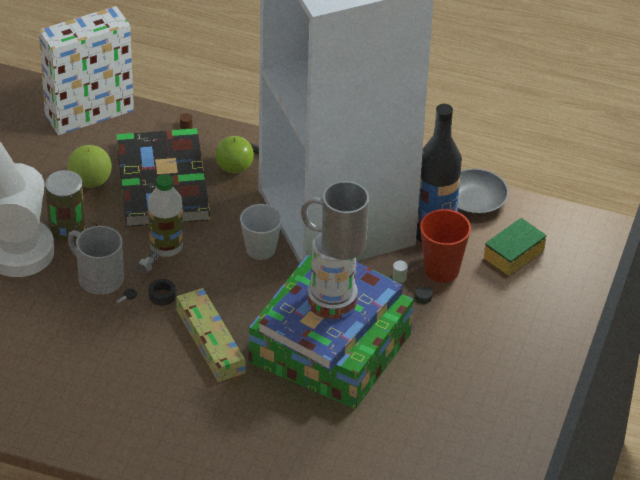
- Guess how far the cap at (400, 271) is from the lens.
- 14.0 ft
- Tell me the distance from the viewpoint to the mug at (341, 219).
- 12.8 ft
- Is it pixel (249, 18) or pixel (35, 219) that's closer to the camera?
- pixel (35, 219)
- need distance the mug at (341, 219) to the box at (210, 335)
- 1.3 ft
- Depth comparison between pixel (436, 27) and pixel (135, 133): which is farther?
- pixel (436, 27)
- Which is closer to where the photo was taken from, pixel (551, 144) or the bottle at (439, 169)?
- the bottle at (439, 169)
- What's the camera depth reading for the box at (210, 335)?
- 13.6 ft
